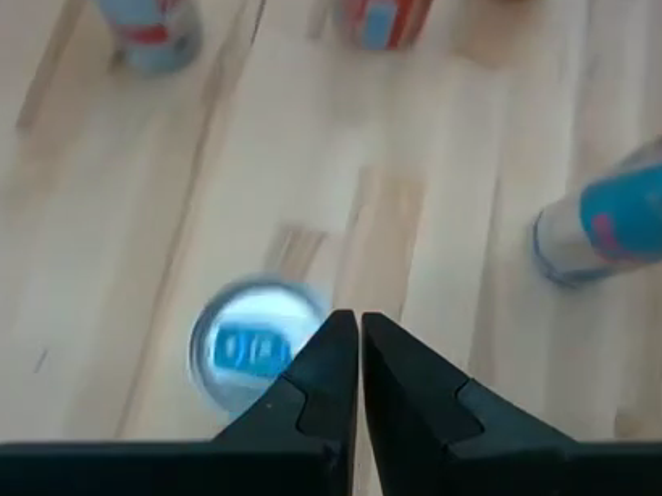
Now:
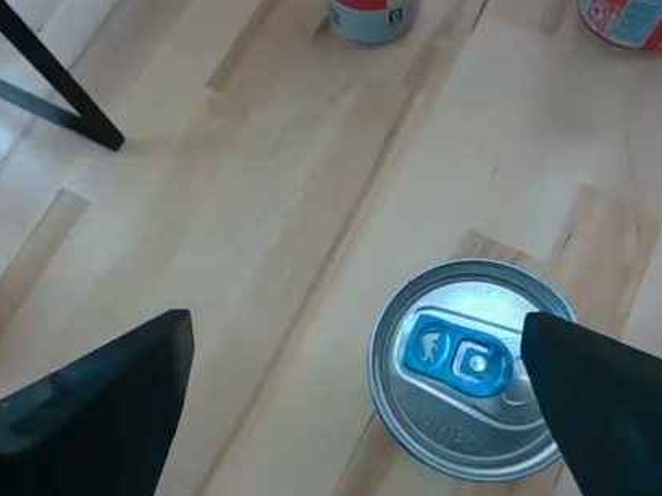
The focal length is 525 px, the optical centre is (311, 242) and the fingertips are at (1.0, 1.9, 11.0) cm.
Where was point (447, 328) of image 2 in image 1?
[240, 334]
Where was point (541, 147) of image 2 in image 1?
[327, 140]
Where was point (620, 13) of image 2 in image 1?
[362, 23]
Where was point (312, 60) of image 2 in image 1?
[113, 90]
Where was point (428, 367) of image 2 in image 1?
[233, 362]
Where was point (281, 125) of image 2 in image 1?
[97, 156]
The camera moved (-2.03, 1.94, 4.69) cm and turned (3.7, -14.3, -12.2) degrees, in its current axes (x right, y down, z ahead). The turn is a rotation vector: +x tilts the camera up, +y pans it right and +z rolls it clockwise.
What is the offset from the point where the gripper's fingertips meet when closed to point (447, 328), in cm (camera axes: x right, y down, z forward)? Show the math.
Same point in image 1: (240, 334)
Lens distortion: small
Without the rotation = (240, 334) rotated by (-3.7, 14.3, 12.2) degrees = (349, 365)
Parallax in x = 349 - 447 = -98 px
Pixels from centre = 349 - 311 = 38 px
Depth = (focal length * move right - pixels from centre * move ahead) / parallax = (525 * (-2.03) - 38 * 4.69) / (-98) = (-1065.75 - 178.22) / (-98) = -1243.97 / (-98) = 12.7 cm
Right of the camera = (x - centre x) * depth / focal length = (447 - 311) * 12.7 / 525 = 3.3 cm
Down from the camera = (y - centre y) * depth / focal length = (328 - 242) * 12.7 / 525 = 2.1 cm
Offset = (right, down, depth) - fingertips = (3.3, 2.1, 12.7) - (1.0, 1.9, 11.0) = (2.3, 0.2, 1.7) cm
Between the fingers? no
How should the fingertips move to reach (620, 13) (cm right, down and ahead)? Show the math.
Same point in image 1: (362, 23)
Lens distortion: small
Without the rotation = (362, 23) rotated by (-3.7, 14.3, 12.2) degrees = (541, 79)
Parallax in x = 541 - 620 = -79 px
Pixels from centre = 541 - 311 = 230 px
Depth = (focal length * move right - pixels from centre * move ahead) / parallax = (525 * (-2.03) - 230 * 4.69) / (-79) = (-1065.75 - 1078.7) / (-79) = -2144.45 / (-79) = 27.1 cm
Right of the camera ~ 16.2 cm
Down from the camera ~ -12.0 cm
Offset = (right, down, depth) - fingertips = (16.2, -12.0, 27.1) - (1.0, 1.9, 11.0) = (15.2, -13.9, 16.1) cm
Between the fingers? no
